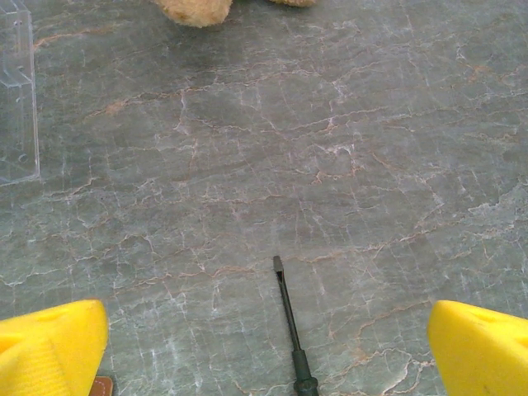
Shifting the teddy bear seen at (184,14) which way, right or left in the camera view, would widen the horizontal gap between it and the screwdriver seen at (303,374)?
Left

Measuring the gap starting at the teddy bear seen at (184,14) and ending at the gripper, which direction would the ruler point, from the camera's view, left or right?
Right

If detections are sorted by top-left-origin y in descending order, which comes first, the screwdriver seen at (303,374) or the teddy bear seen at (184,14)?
The screwdriver

